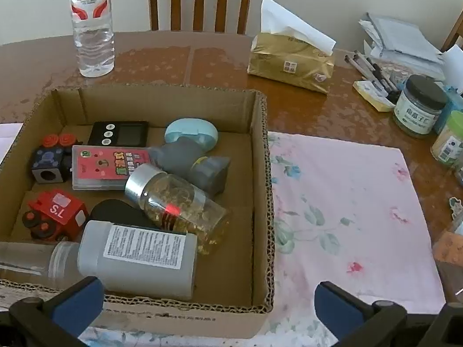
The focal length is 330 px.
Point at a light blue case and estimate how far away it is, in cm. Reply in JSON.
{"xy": [198, 129], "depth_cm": 35.6}
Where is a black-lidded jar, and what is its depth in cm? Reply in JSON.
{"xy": [420, 103], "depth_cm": 39.0}
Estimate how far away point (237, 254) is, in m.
0.29
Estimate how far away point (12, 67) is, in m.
0.51
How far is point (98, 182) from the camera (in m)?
0.30
